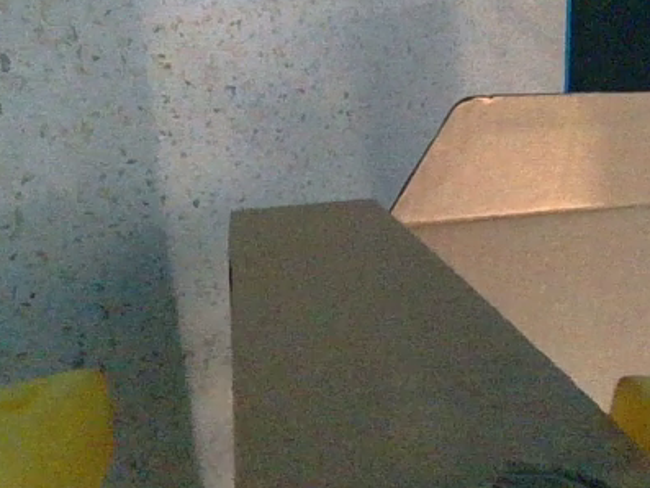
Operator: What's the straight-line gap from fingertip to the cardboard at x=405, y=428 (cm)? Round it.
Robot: That's about 1 cm.
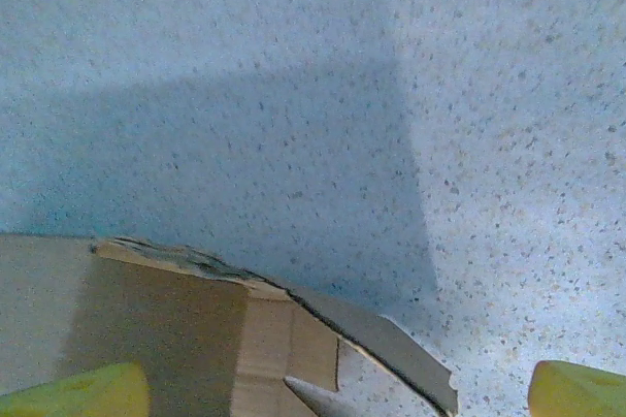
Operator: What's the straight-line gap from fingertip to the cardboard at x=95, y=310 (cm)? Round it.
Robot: That's about 7 cm.
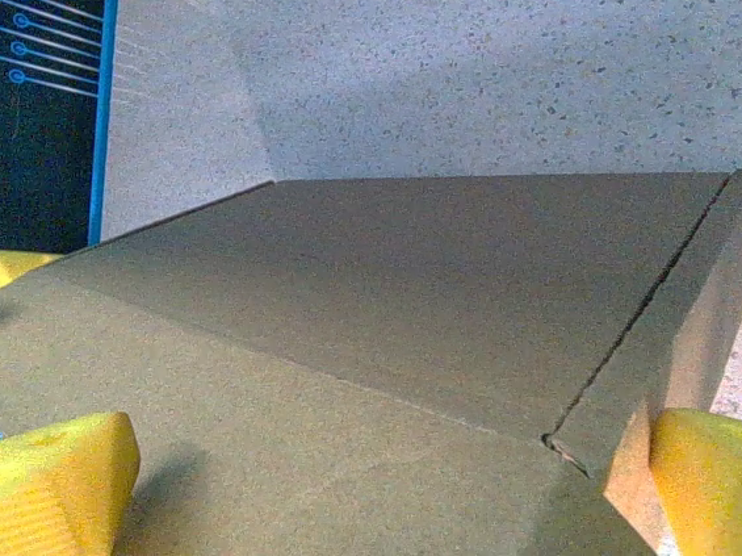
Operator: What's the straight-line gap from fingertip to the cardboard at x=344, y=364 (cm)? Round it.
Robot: That's about 2 cm.
